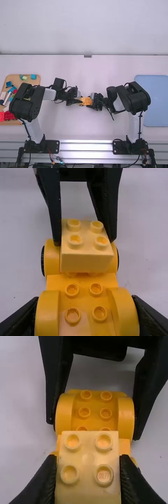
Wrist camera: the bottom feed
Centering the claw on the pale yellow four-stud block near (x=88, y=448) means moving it 0.0 in left and 0.3 in up.
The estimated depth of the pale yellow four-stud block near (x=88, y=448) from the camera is 3.7 in.
